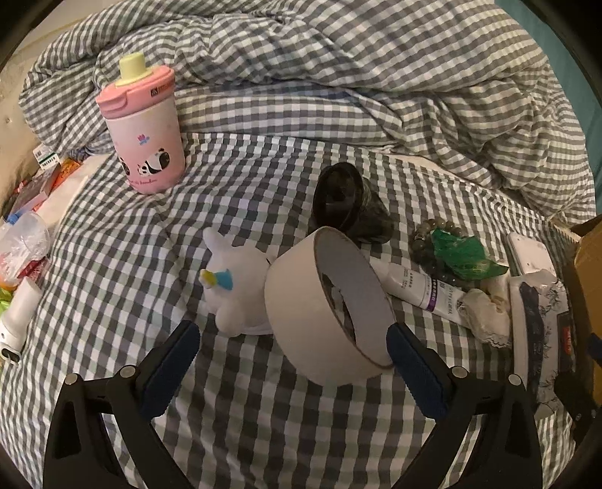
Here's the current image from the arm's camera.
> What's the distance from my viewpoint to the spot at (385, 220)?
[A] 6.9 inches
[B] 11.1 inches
A
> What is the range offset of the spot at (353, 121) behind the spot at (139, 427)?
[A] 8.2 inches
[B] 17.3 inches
A
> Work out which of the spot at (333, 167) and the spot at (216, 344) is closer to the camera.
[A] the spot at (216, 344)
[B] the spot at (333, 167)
A
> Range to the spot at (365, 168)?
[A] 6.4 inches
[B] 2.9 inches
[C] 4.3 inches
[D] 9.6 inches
D
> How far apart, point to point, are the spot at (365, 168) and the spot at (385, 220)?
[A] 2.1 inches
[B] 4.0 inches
B
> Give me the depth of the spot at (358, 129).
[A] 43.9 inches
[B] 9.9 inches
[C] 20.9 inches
B
